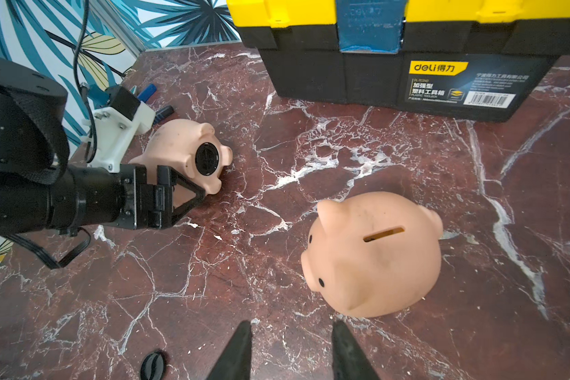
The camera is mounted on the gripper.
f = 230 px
(1) Which direction should the pale piggy bank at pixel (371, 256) be pushed, away from the camera or toward the camera, so it ends up the same distance from the lens as the black disc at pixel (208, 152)?
Solution: away from the camera
(2) A robot reported the pale piggy bank as the more distant object compared with the black disc. Was that report accurate?
Solution: no
(3) If this photo were rotated 90 degrees clockwise, would the pale piggy bank be below or above the black disc?
Solution: below
(4) Is a small rightward camera yaw a good way to centre the pale piggy bank?
Solution: yes
(5) Swiping the black disc toward the gripper: left or right, from the camera's view?
Solution: right
